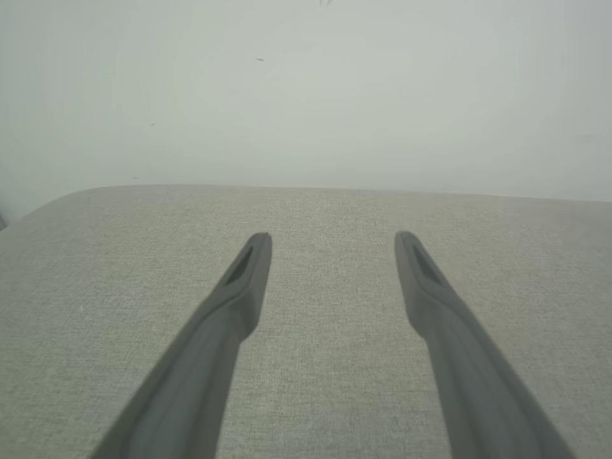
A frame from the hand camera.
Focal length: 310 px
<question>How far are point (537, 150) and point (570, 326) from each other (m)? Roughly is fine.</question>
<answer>Looks like 0.49 m.</answer>
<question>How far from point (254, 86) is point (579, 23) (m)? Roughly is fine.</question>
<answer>Straight line: 0.58 m.</answer>
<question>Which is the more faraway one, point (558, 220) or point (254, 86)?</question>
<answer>Point (254, 86), it's more distant.</answer>
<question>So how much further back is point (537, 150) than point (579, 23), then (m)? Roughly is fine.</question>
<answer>That's about 0.12 m.</answer>
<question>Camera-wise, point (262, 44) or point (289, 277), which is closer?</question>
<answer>Going with point (289, 277).</answer>
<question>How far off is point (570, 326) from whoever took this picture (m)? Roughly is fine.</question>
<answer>Roughly 0.23 m.</answer>
